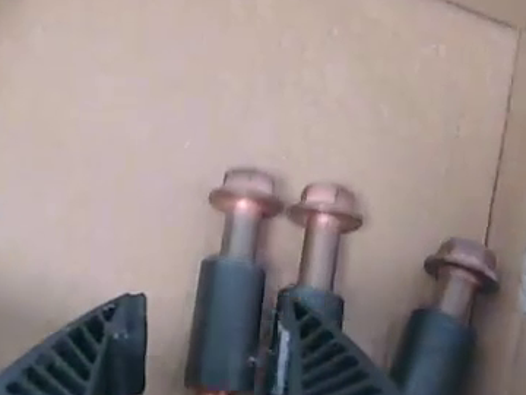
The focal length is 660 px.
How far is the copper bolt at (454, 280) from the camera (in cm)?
18.9
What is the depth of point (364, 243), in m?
0.197
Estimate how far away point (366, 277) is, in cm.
19.4
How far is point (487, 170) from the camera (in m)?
0.211
